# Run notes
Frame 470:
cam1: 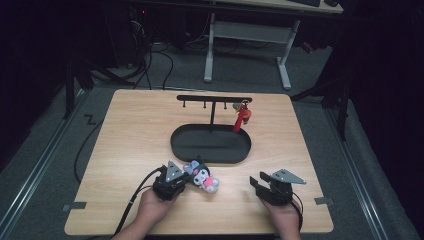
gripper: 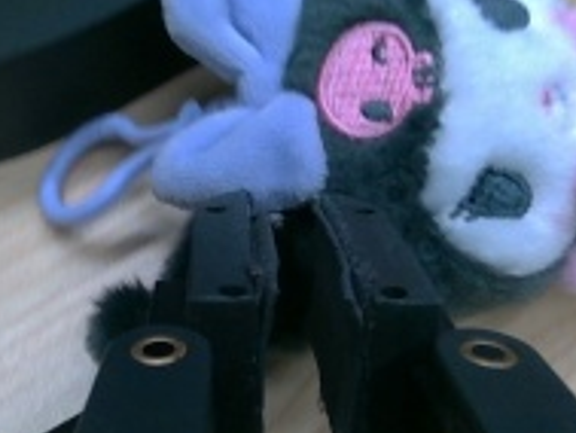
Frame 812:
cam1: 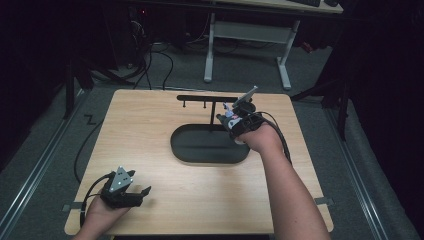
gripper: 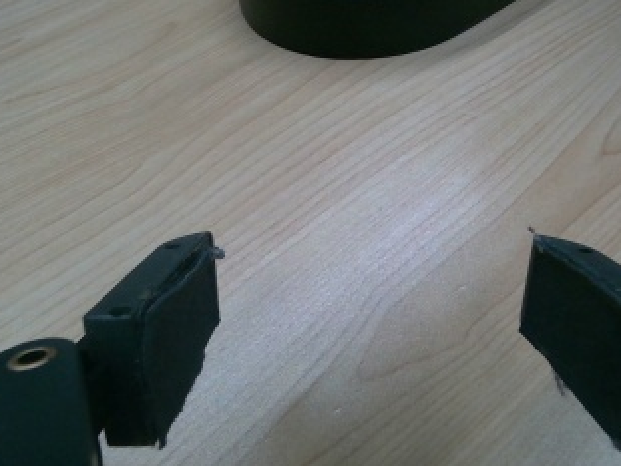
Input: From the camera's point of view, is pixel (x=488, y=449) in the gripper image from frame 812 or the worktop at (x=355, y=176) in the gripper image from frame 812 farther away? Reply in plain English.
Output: The farther one is the worktop at (x=355, y=176) in the gripper image from frame 812.
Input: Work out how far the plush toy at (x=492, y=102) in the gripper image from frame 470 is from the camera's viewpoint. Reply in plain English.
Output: 9.3cm.
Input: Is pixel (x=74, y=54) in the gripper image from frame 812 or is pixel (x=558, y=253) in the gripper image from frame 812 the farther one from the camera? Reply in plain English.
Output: That would be pixel (x=74, y=54) in the gripper image from frame 812.
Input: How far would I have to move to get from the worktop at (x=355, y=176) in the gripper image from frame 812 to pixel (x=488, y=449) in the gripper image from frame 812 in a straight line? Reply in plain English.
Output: Looks like 10.5cm.
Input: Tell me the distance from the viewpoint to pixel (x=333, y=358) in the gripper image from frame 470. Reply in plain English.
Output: Around 8.5cm.
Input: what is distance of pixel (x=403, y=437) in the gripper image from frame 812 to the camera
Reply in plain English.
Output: 11.7cm.
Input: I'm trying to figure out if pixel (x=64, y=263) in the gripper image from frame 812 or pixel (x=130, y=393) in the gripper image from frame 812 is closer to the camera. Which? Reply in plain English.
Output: Going with pixel (x=130, y=393) in the gripper image from frame 812.
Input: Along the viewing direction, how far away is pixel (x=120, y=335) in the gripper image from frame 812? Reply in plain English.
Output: About 6.7cm from the camera.
